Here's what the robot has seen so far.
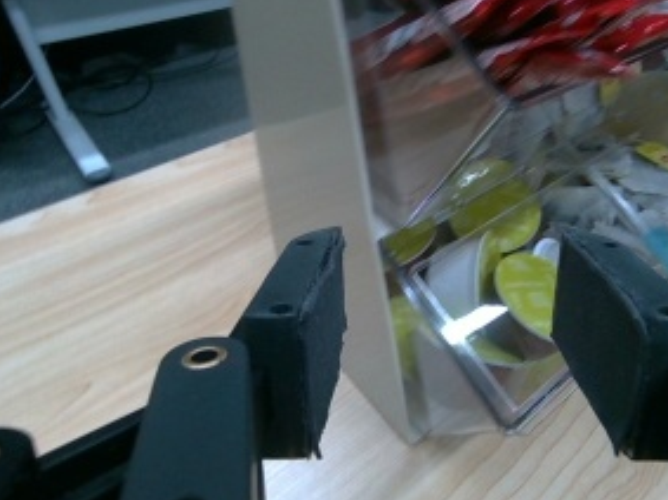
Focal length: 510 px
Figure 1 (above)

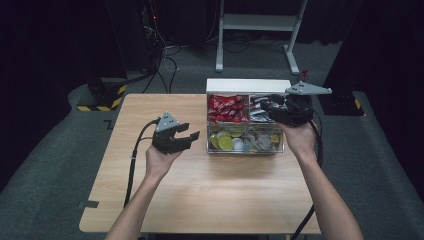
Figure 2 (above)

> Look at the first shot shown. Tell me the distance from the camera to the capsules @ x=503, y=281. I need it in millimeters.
It's 224 millimetres away.
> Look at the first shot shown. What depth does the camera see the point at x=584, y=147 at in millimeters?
312 millimetres or so.
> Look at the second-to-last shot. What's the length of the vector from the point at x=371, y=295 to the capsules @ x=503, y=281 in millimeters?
Best guess: 60 millimetres.
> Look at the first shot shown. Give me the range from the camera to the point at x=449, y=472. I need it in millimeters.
Roughly 258 millimetres.
